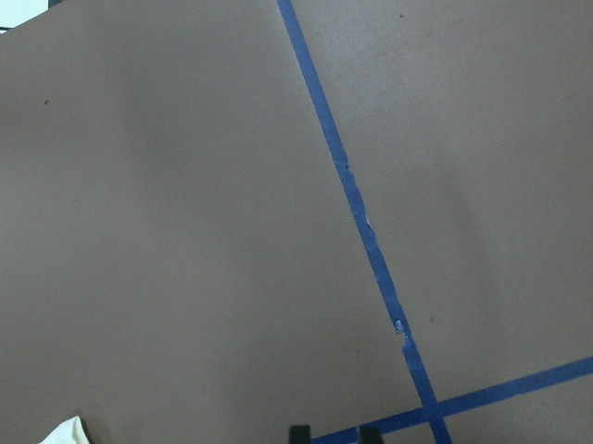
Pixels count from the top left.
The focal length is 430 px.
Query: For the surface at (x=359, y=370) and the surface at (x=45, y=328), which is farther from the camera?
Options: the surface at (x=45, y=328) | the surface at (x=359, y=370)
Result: the surface at (x=45, y=328)
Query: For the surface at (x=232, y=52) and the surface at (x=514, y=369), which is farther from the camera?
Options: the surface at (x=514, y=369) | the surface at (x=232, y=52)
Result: the surface at (x=232, y=52)
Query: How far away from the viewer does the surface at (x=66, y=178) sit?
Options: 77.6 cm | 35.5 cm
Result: 35.5 cm
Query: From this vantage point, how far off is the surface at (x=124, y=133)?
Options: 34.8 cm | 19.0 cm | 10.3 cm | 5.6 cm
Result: 34.8 cm
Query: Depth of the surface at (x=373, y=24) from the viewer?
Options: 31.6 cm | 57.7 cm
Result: 31.6 cm
